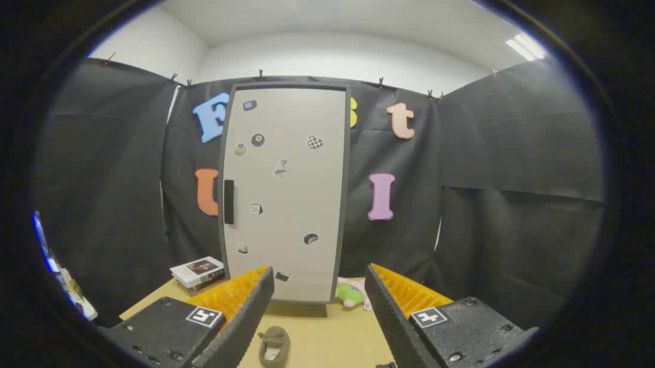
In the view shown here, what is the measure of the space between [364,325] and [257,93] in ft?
3.313

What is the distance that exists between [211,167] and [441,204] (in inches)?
58.35

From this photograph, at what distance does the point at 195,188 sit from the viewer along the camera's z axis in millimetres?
980

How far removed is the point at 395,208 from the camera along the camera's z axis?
1153 mm

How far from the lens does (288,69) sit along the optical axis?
3.729 feet

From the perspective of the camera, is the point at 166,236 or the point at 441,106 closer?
the point at 166,236

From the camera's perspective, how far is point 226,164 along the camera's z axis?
0.539 metres

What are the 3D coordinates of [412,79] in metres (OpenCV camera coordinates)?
(0.652, -0.920, 1.189)

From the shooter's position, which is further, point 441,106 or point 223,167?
point 441,106

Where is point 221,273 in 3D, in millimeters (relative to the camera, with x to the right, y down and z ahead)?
(-496, 476, 730)

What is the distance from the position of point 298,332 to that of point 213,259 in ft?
1.962

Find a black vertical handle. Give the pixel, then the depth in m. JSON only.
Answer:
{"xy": [229, 201], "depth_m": 0.537}

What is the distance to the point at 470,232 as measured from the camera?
891mm

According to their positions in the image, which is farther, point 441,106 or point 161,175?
point 441,106

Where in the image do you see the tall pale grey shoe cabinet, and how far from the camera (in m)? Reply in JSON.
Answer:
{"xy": [285, 194], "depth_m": 0.556}

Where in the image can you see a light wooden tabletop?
(340, 346)

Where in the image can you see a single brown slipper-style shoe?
[274, 347]

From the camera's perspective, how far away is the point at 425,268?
45.83 inches

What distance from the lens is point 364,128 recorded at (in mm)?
1148

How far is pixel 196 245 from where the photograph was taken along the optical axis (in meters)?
0.965

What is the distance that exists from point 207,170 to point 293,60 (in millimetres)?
1071
